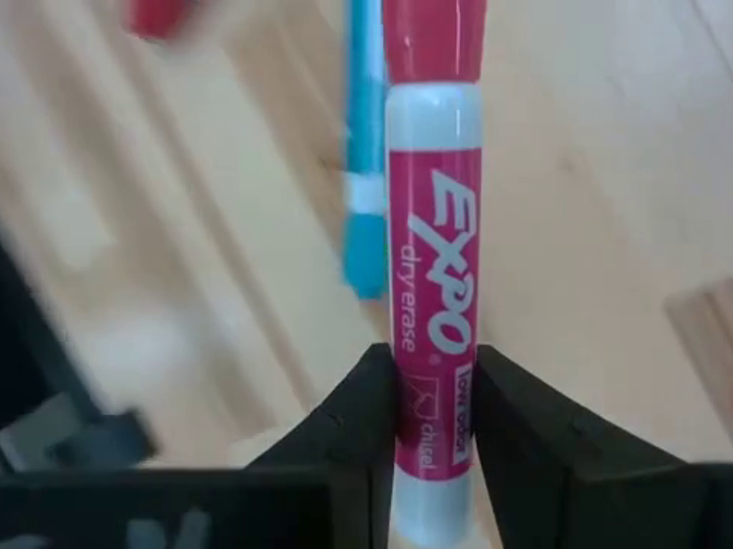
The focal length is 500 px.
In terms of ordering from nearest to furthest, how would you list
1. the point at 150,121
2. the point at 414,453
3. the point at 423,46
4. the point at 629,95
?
the point at 423,46 → the point at 414,453 → the point at 629,95 → the point at 150,121

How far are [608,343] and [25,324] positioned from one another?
0.253m

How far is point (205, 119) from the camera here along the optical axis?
0.188 metres

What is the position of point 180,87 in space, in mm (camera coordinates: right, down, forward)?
(-70, -71, 189)

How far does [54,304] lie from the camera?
23.0 centimetres

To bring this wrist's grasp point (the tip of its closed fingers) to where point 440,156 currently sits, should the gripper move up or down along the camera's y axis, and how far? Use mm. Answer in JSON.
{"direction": "up", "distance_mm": 38}

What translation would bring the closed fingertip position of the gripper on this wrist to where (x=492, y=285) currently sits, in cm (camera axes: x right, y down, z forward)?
(2.8, -1.5, 5.6)

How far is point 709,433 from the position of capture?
0.151m

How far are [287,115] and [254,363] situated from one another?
97 mm

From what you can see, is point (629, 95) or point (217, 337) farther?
point (217, 337)

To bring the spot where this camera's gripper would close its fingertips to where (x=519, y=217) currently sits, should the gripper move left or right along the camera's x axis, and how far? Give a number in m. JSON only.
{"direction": "right", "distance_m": 0.035}

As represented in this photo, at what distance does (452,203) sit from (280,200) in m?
0.114

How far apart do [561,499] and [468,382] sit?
1.31 inches

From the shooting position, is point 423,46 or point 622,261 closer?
point 423,46

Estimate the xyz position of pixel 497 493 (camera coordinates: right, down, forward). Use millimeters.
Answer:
(23, 38, 85)

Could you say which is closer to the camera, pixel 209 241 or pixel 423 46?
pixel 423 46

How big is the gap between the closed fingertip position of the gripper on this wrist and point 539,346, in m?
0.070

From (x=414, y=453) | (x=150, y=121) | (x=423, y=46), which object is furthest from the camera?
(x=150, y=121)

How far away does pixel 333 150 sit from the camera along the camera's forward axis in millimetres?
174

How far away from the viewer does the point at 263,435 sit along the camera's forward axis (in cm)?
20.6

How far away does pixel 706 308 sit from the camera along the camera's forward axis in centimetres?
14.5

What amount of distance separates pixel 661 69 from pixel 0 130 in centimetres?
25.9

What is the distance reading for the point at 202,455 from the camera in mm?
218

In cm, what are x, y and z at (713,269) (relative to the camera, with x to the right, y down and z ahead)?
(10.4, -0.2, 14.2)

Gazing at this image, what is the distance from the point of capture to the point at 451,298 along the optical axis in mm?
85

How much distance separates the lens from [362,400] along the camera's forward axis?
0.077 m
